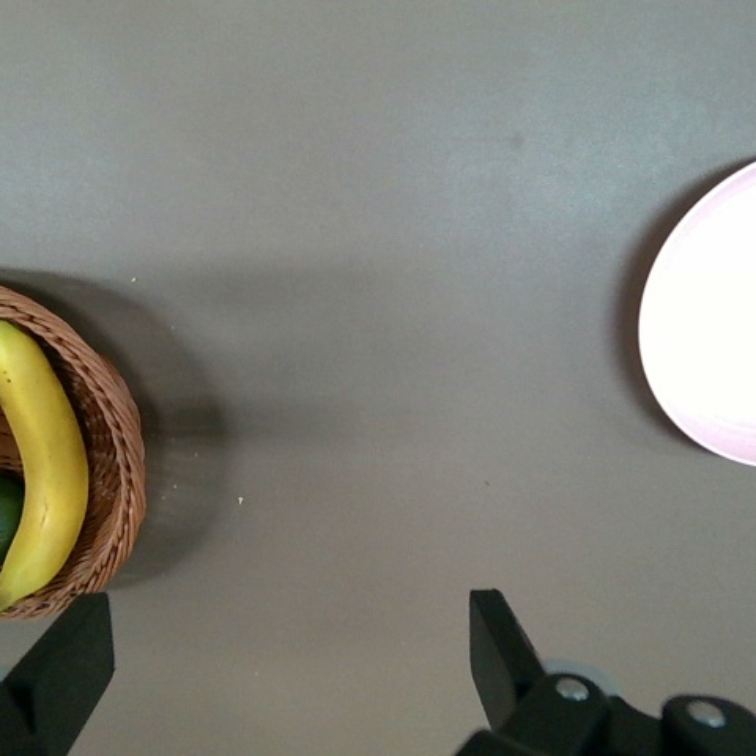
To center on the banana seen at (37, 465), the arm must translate left.
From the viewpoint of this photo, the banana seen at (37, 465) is 40.8 cm away.
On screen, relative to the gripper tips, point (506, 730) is lower.
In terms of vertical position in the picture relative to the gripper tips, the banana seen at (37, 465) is further up.
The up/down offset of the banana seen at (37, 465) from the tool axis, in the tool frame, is 2.6 cm down.
